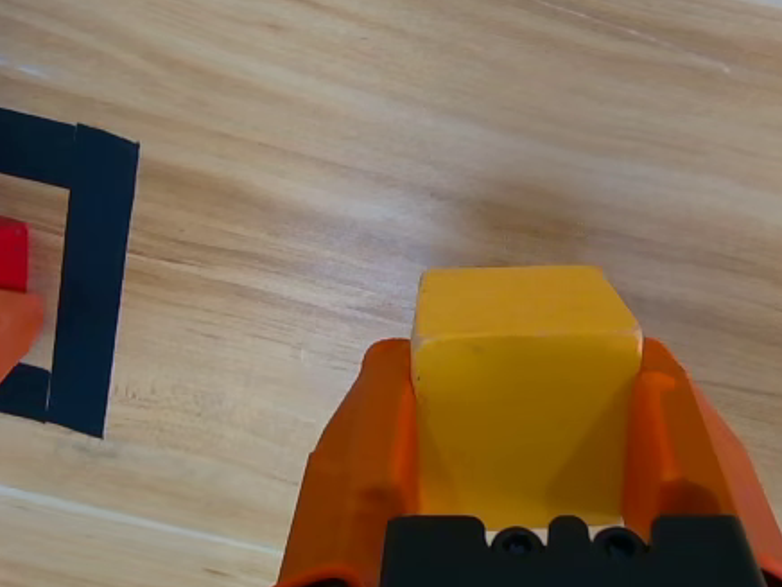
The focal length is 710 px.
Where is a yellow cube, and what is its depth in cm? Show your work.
Pixel: (526, 352)
Opposite edges: (417, 400), (629, 394)
Apparent size = sqrt((629 - 417)^2 + (400 - 394)^2) = 212 px
Actual size: about 3.9 cm
Distance = focal length * actual size / apparent size = 710 * 3.9 / 212 = 13.1 cm
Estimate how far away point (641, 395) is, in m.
0.127
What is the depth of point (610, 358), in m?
0.128
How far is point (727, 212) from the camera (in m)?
0.218
